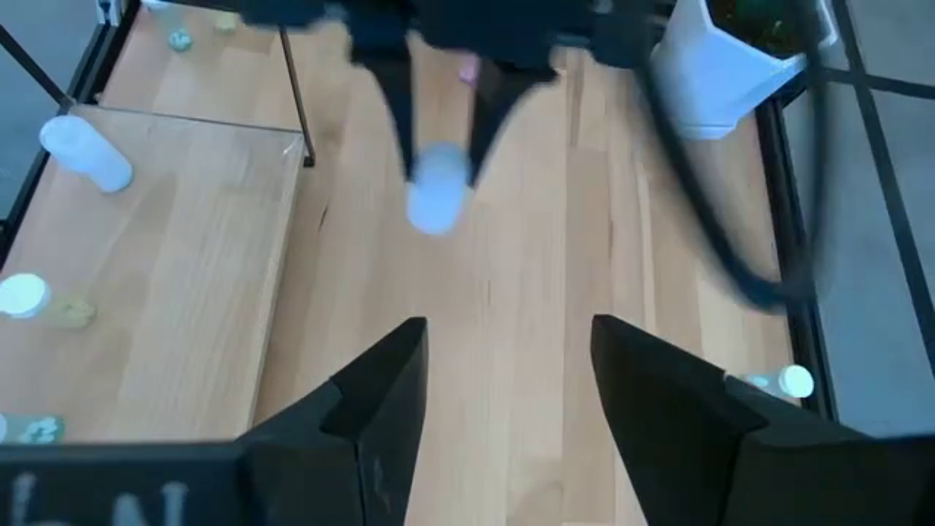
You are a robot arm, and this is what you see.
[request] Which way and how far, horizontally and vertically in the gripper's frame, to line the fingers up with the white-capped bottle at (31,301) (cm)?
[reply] left by 28.2 cm, down by 7.0 cm
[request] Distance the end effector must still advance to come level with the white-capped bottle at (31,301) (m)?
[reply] about 0.169 m
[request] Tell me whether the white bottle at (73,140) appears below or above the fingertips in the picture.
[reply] above
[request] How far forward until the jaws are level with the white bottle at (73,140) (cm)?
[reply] about 24.6 cm
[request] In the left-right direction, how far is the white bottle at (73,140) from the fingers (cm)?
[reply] left by 29.0 cm
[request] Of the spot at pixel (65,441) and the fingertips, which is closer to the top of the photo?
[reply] the fingertips
